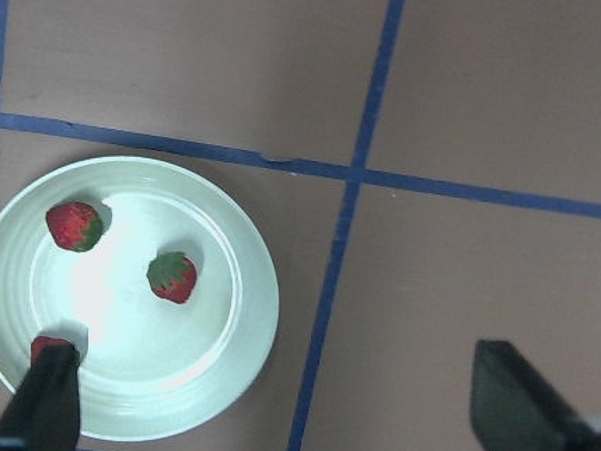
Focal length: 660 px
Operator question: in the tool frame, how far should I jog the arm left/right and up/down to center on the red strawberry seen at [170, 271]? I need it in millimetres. left by 54, down by 62
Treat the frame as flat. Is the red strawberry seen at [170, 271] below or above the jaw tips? above
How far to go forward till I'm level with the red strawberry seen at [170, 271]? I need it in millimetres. 255
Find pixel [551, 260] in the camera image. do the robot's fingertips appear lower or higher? lower
